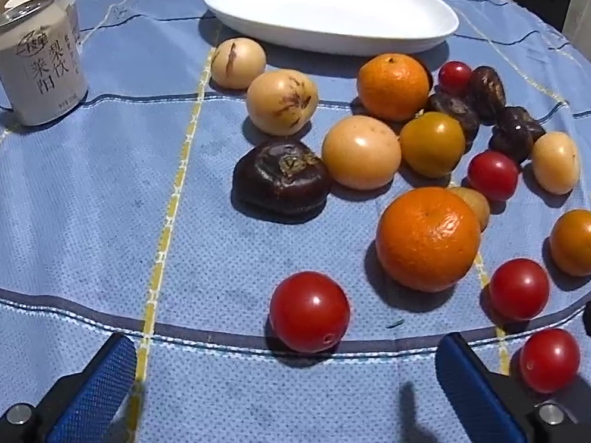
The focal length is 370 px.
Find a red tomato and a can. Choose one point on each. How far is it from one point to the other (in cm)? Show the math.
Red tomato: at (308, 304), depth ~ 12.6 cm
Can: at (33, 49), depth ~ 17.7 cm
Offset across the image ~ 22.8 cm
Depth offset = 17.7 - 12.6 = 5.1 cm
Total distance = sqrt(offset across the image**2 + depth offset**2) = sqrt(22.8**2 + 5.1**2) = 23.4 cm
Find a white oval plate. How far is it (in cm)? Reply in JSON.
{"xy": [321, 8], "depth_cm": 34.1}
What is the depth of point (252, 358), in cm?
13.9
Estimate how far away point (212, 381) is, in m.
0.132
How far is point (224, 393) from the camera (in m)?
0.130
